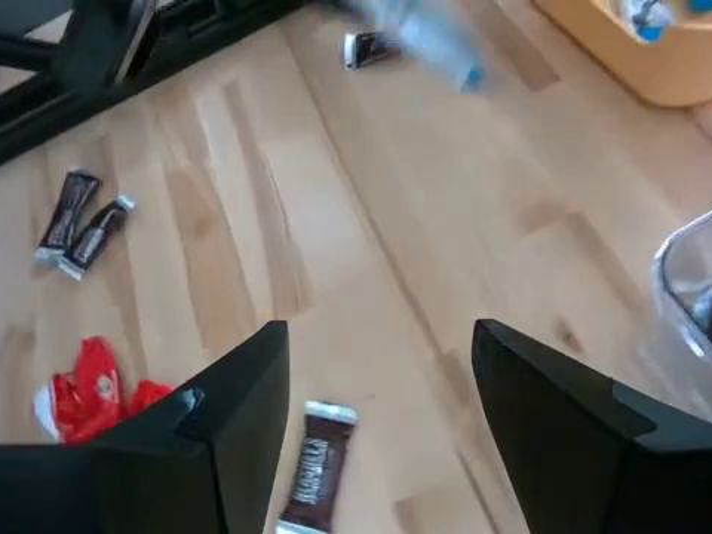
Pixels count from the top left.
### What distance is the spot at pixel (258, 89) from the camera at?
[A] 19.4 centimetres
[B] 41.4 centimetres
[B] 41.4 centimetres

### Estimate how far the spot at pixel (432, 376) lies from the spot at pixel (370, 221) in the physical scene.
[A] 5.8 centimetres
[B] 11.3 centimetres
[B] 11.3 centimetres

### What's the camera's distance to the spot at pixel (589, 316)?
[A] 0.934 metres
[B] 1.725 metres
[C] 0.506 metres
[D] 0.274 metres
[D] 0.274 metres

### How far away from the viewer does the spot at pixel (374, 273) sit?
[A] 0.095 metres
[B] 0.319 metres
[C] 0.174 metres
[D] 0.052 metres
[B] 0.319 metres

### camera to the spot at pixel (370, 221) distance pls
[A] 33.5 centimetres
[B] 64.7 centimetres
[A] 33.5 centimetres

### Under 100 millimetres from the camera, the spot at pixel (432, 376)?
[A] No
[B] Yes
[A] No

